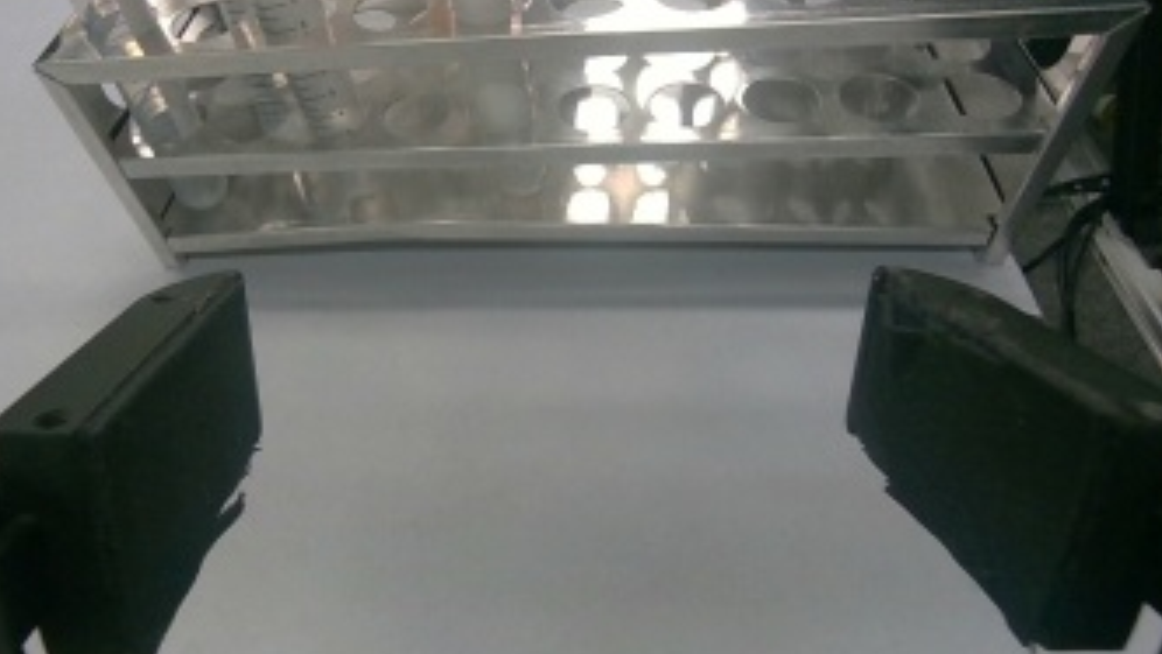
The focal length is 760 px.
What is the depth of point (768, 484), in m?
0.17
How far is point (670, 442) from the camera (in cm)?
18.1
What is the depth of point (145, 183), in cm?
21.9
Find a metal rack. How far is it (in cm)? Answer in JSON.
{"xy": [817, 64], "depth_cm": 17.9}
